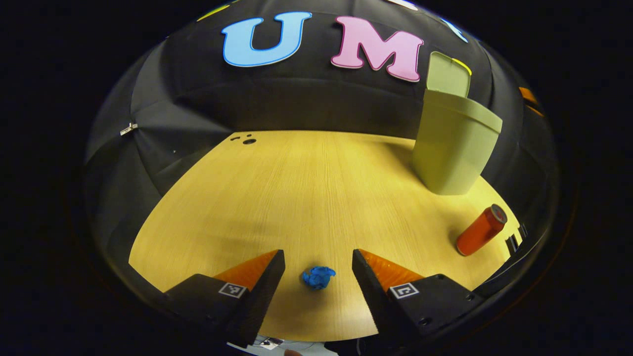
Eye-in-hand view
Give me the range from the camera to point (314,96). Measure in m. 0.504
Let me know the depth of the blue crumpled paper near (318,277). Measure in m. 0.162
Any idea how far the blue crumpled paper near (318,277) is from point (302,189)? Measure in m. 0.208
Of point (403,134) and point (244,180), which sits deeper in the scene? point (403,134)
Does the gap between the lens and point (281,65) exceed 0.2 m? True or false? true
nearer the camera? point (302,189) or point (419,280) point (419,280)
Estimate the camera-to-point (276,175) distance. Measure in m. 0.373
